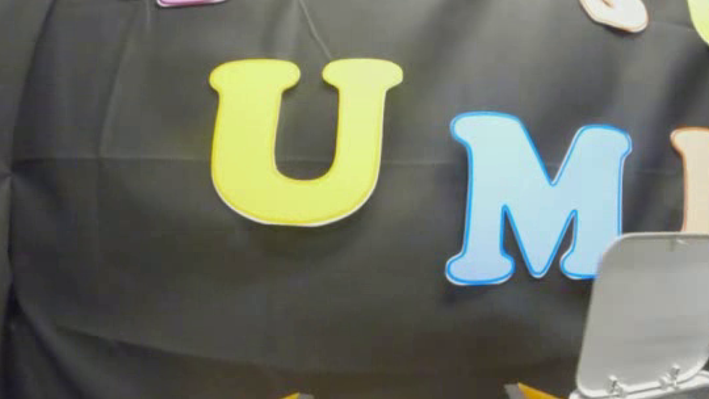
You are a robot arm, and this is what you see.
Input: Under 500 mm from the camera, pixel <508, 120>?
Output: no
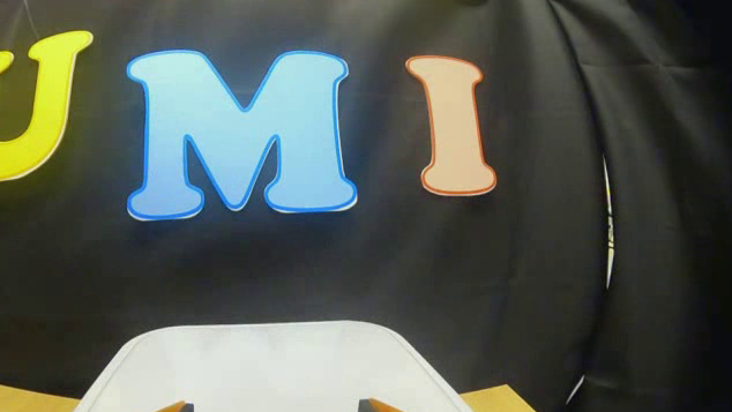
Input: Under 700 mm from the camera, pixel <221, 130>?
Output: yes
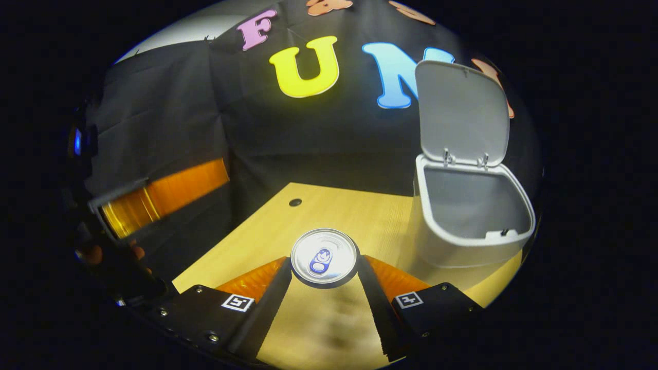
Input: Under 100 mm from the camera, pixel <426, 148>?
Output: no
